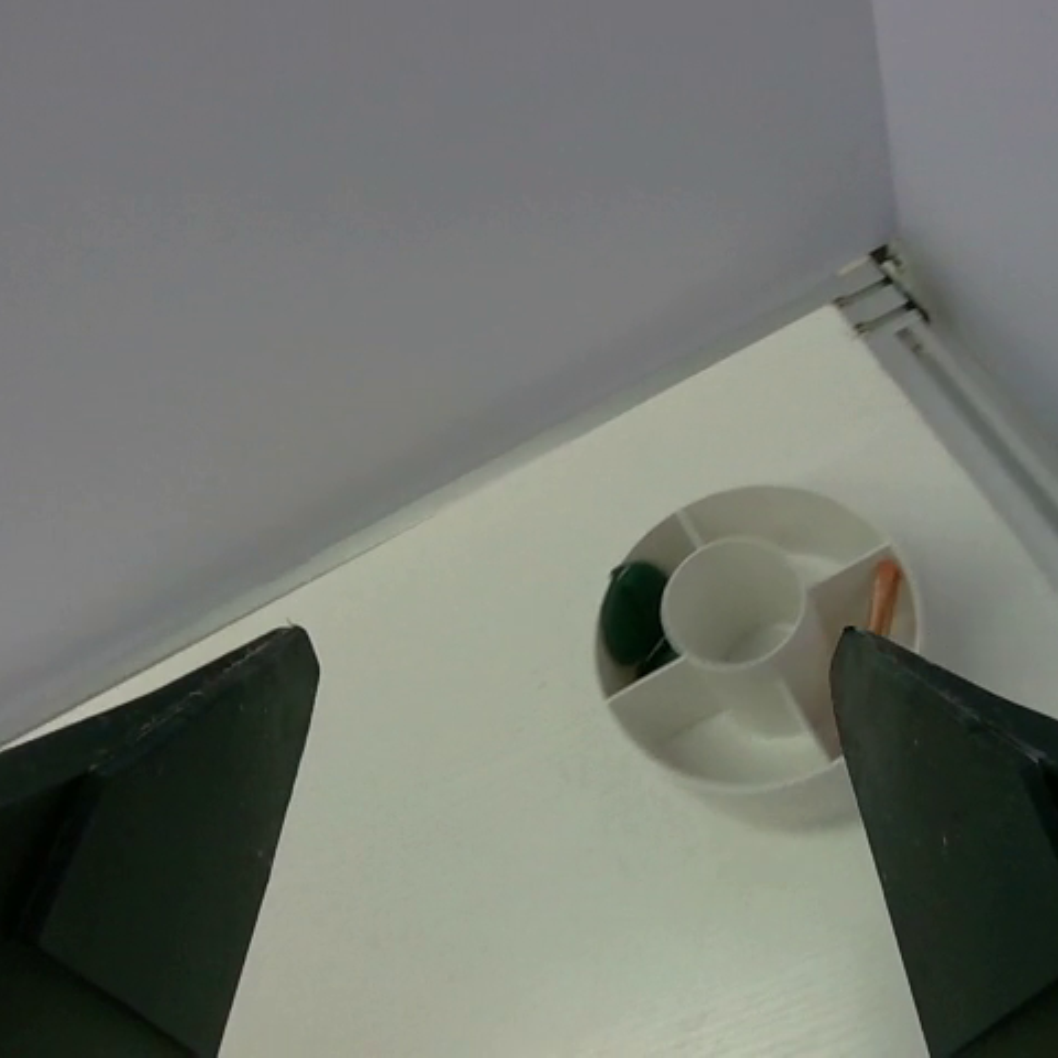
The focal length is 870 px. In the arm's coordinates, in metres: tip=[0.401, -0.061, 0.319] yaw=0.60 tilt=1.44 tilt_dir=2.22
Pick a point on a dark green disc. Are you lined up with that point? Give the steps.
Dark green disc: at (640, 620)
Where the gripper would land if lowered straight down: (843, 919)
Gap right in the image ≈ -0.065 m
Gap up in the image ≈ 0.129 m
Image right, in the arm's axes = (cos(yaw), sin(yaw)) = (cos(0.60), sin(0.60)) = (0.825, 0.565)
Image up, in the arm's axes = (-sin(yaw), cos(yaw)) = (-0.565, 0.825)
Move = gap right × image right + gap up × image up = -0.065 × (0.825, 0.565) + 0.129 × (-0.565, 0.825) = (-0.127, 0.070) m
Target = tip + move = (0.401, -0.061) + (-0.127, 0.070) = (0.274, 0.009) m
Distance to move = √((-0.127)² + 0.070²) = 0.145 m
Lined up (within 0.02 m)? 0.145 ≥ 0.02, so no
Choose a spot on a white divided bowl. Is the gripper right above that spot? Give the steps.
White divided bowl: at (752, 761)
Where the gripper would land if lowered straight down: (843, 919)
Gap right in the image ≈ -0.028 m
Gap up in the image ≈ 0.070 m
Image right, in the arm's axes = (cos(yaw), sin(yaw)) = (cos(0.60), sin(0.60)) = (0.825, 0.565)
Image up, in the arm's axes = (-sin(yaw), cos(yaw)) = (-0.565, 0.825)
Move = gap right × image right + gap up × image up = -0.028 × (0.825, 0.565) + 0.070 × (-0.565, 0.825) = (-0.063, 0.042) m
Target = tip + move = (0.401, -0.061) + (-0.063, 0.042) = (0.338, -0.019) m
Distance to move = √((-0.063)² + 0.042²) = 0.076 m
Lined up (within 0.02 m)? 0.076 ≥ 0.02, so no
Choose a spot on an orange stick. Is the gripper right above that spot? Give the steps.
Orange stick: at (884, 591)
Where the gripper would land if lowered straight down: (843, 919)
Gap right in the image ≈ 0.049 m
Gap up in the image ≈ 0.121 m
Image right, in the arm's axes = (cos(yaw), sin(yaw)) = (cos(0.60), sin(0.60)) = (0.825, 0.565)
Image up, in the arm's axes = (-sin(yaw), cos(yaw)) = (-0.565, 0.825)
Move = gap right × image right + gap up × image up = 0.049 × (0.825, 0.565) + 0.121 × (-0.565, 0.825) = (-0.028, 0.128) m
Target = tip + move = (0.401, -0.061) + (-0.028, 0.128) = (0.373, 0.067) m
Distance to move = √((-0.028)² + 0.128²) = 0.131 m
Lined up (within 0.02 m)? 0.131 ≥ 0.02, so no
